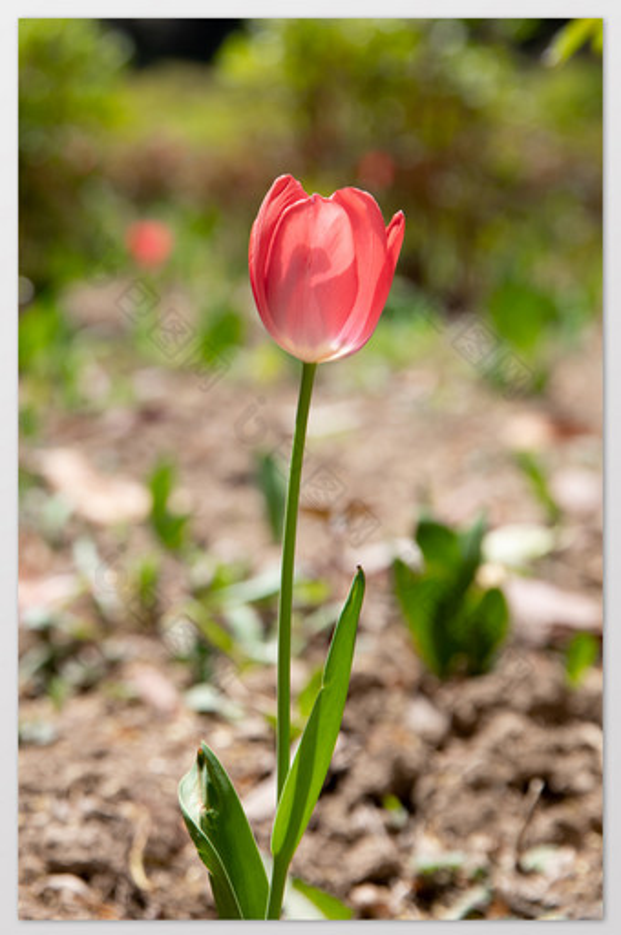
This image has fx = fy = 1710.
In reality, the pink tulip flower at (322, 269) is 51 mm wide.
The maximum extent of the green stem at (284, 621) is roughly 206 mm.
The distance between the lens and the pink tulip flower at (322, 269) is 614 mm.
